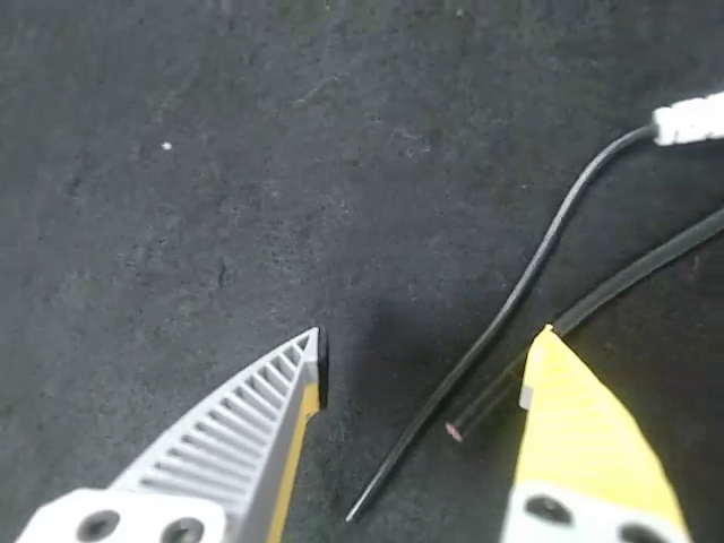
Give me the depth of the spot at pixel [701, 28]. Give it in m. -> The depth is 0.131 m.
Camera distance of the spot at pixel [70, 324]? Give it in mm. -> Roughly 153 mm.
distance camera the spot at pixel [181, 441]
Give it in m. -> Depth: 0.089 m.
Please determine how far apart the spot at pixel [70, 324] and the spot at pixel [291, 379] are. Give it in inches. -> About 3.2 in, straight-line.
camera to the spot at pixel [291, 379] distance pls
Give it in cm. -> Somewhere near 11.2 cm.
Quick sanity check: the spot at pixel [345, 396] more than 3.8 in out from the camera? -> yes
